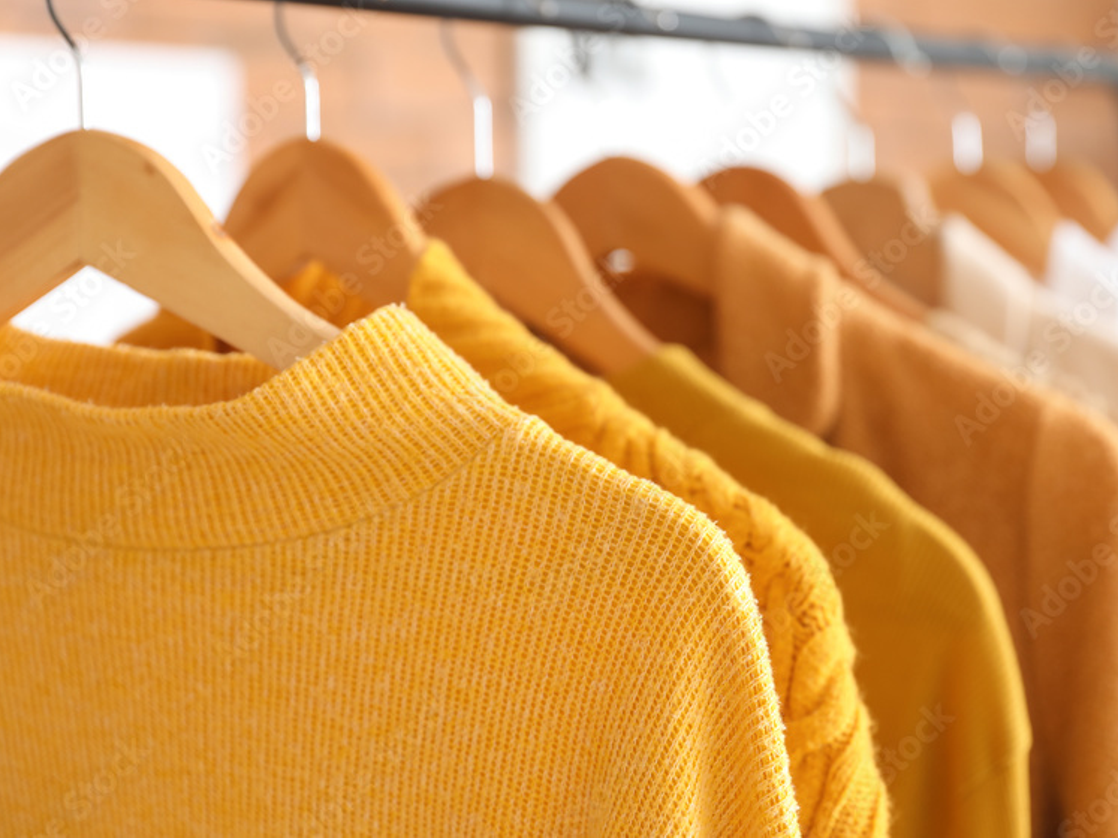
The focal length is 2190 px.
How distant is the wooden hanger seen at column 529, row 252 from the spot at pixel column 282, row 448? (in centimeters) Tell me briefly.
Roughly 20.7 cm in a straight line.
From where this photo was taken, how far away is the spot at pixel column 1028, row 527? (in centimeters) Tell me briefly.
91.3 cm from the camera.
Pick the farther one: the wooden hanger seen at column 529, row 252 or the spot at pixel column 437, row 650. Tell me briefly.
It's the wooden hanger seen at column 529, row 252.
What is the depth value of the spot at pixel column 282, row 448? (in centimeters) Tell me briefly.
Estimated at 75.2 cm.
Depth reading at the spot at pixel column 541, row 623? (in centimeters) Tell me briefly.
It's 74.0 cm away.
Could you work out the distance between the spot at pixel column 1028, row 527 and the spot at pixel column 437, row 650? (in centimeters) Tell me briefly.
It's about 28.0 cm.
